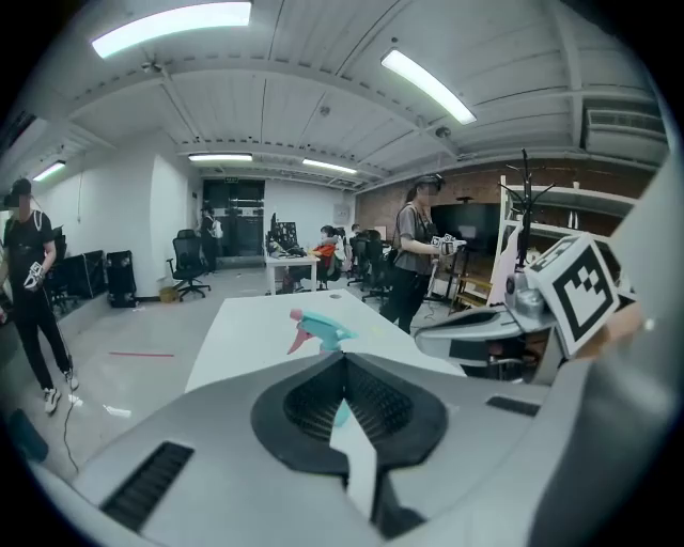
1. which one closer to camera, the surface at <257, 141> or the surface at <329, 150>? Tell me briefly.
Going with the surface at <257, 141>.
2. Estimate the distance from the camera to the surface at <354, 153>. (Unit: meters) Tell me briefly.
The surface at <354, 153> sits about 3.05 metres away.
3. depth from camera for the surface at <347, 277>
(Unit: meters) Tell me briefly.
Estimated at 3.71 metres.
